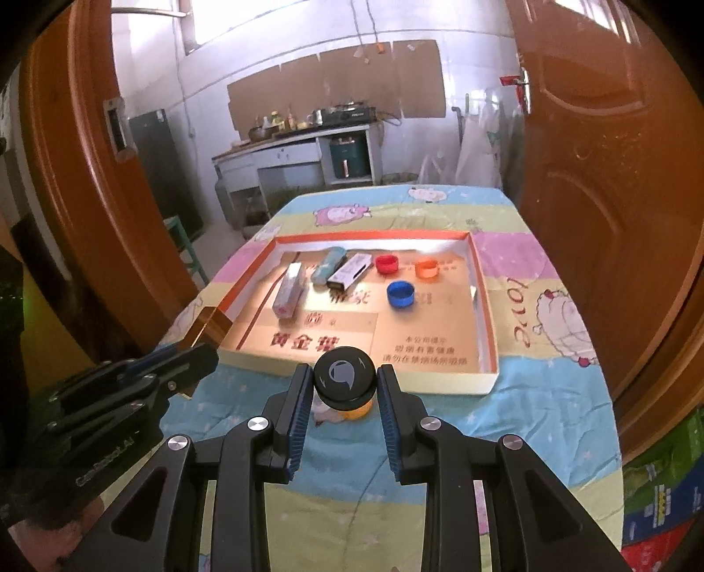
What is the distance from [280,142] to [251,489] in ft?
6.086

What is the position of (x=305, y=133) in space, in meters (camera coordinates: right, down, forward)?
(-0.264, -1.053, 1.461)

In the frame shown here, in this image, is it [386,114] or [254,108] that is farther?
[254,108]

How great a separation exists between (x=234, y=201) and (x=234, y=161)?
35.2 cm

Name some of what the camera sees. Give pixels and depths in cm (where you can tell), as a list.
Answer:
- round black cap (343, 375): 11.8 cm
- orange cap (359, 411)
- cartoon-print tablecloth (549, 422): 16.1 cm
- white box (349, 271): 33.3 cm

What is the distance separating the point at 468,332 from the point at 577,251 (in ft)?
1.952

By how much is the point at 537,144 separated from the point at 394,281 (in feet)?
2.777

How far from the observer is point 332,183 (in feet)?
5.667

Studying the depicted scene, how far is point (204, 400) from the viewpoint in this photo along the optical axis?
23.9cm

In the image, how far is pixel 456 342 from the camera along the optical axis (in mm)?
243

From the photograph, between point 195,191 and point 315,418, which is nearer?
point 315,418

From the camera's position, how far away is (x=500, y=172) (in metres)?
1.193

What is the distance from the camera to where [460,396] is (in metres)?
0.201

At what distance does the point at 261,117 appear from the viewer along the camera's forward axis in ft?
6.123

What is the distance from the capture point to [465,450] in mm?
62

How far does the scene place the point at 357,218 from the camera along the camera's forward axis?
1.660 feet

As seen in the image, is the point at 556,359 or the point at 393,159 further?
the point at 393,159

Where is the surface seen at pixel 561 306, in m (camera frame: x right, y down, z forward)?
(0.253, 0.007, 0.249)
